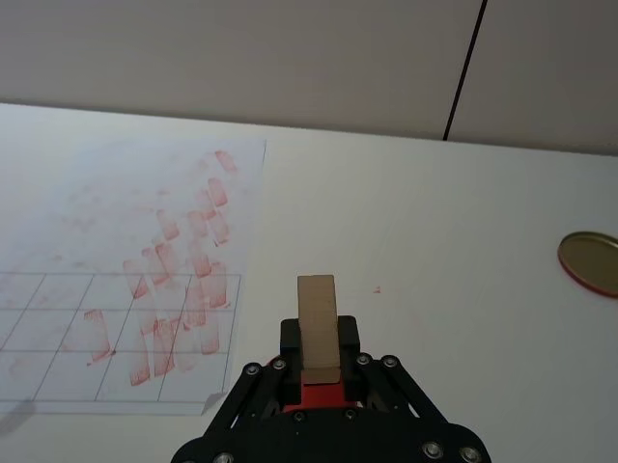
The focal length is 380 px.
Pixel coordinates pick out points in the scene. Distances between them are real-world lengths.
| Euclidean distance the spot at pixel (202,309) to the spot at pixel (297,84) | 26.7 cm. |
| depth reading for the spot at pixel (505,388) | 23.8 cm. |
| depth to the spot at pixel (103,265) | 30.0 cm. |
